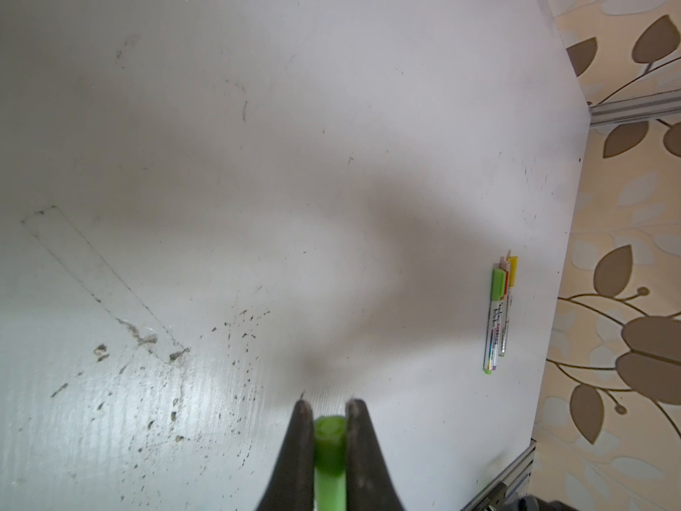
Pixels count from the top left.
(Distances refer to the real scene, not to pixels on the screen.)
[request] Please estimate how far point x=473, y=423 lies from point x=517, y=396.
[reply] About 176 mm.
[request] point x=37, y=230 vs point x=517, y=396, which is further away
[reply] Point x=517, y=396.
[request] Say the depth of point x=300, y=186.
[reply] About 181 mm.
[request] How far does point x=473, y=423 lie from the point of view of this shot?
[reply] About 415 mm.
[request] Looking at this photo, what's the depth of point x=350, y=47?
[reply] About 193 mm.
[request] Are the camera and point x=589, y=55 more than 1200 mm apart? Return a boolean.
[reply] False
[request] Range to point x=30, y=98?
[reply] About 101 mm.
